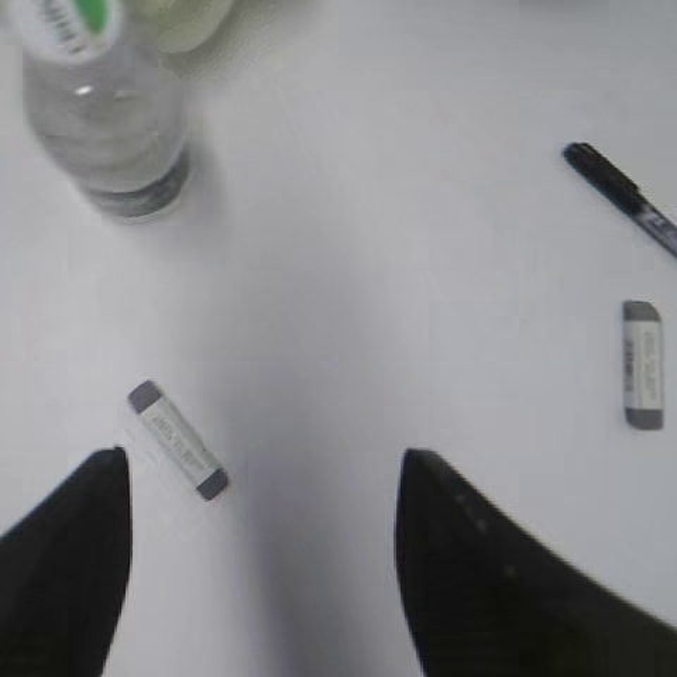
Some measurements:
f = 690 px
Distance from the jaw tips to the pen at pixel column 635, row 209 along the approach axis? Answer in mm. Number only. 258
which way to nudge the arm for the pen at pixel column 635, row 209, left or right right
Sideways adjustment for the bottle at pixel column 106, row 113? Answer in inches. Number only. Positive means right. -1.9
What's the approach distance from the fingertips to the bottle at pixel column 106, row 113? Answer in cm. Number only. 13.3
